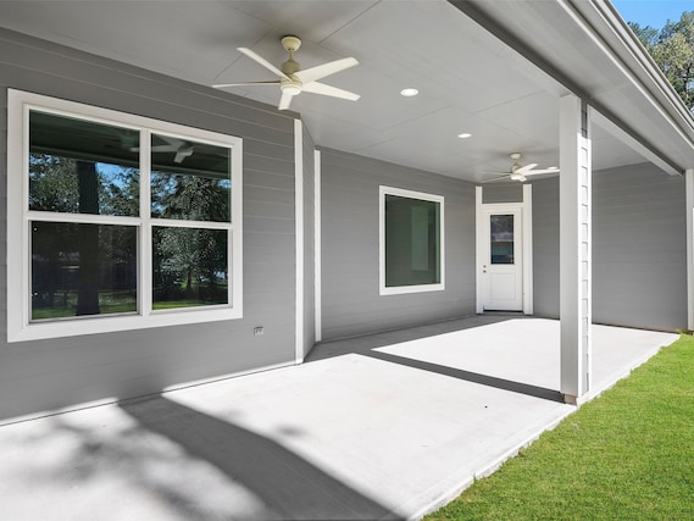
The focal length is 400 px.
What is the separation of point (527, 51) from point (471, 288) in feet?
19.0

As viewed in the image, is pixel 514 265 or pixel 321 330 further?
pixel 514 265

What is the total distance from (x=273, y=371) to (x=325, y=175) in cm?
280

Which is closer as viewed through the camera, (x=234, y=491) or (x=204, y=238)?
(x=234, y=491)

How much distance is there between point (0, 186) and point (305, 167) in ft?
9.22

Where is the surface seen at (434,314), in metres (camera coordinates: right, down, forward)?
(1.56, 0.95, 7.16)

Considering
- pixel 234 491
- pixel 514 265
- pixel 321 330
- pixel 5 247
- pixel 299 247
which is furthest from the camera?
pixel 514 265

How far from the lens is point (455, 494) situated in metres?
1.94

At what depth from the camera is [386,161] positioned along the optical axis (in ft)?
20.8

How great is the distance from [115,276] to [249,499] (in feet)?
7.29

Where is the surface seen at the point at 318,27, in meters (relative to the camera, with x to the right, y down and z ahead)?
(-0.19, -1.56, 2.68)

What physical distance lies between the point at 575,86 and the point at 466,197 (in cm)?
482

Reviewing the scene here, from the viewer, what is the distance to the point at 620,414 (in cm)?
294

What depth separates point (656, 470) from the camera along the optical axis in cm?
217

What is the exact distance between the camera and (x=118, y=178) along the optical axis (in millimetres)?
3284

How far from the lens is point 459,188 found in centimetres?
775

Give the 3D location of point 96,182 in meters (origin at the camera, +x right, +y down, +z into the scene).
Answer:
(-2.01, -0.63, 3.19)

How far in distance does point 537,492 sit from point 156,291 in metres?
3.07

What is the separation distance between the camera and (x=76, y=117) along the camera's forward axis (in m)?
3.03

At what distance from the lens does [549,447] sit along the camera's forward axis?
2434 millimetres

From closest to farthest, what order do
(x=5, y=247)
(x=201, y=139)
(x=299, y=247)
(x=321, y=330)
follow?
(x=5, y=247) → (x=201, y=139) → (x=299, y=247) → (x=321, y=330)

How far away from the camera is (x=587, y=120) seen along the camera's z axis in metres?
3.29

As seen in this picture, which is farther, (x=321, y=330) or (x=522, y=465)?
(x=321, y=330)
